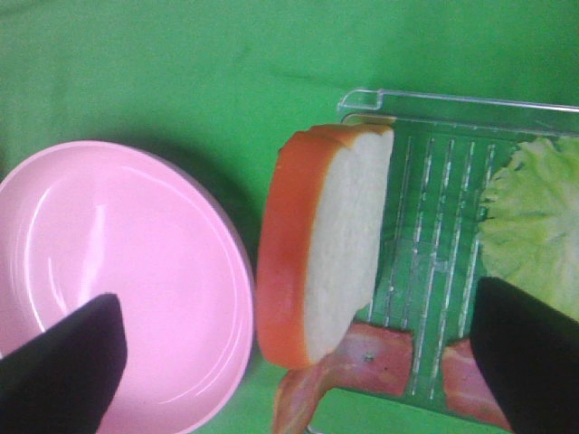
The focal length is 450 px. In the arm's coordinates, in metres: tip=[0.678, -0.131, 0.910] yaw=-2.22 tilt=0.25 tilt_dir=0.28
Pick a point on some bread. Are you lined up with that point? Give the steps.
Bread: at (330, 239)
Where the gripper would land: (307, 274)
Error right in the image ≈ 0.006 m
Error up in the image ≈ 0.007 m
Image right, in the arm's axes = (cos(yaw), sin(yaw)) = (cos(-2.22), sin(-2.22)) = (-0.605, -0.797)
Image up, in the arm's axes = (-sin(yaw), cos(yaw)) = (0.797, -0.605)
Move = error right · image right + error up · image up = 0.006 · (-0.605, -0.797) + 0.007 · (0.797, -0.605) = (0.002, -0.009) m
Goal = tip + move = (0.678, -0.131) + (0.002, -0.009) = (0.680, -0.140) m
Distance to move = √(0.002² + (-0.009)²) = 0.009 m
Lined up (within 0.02 m)? 0.009 < 0.02, so yes
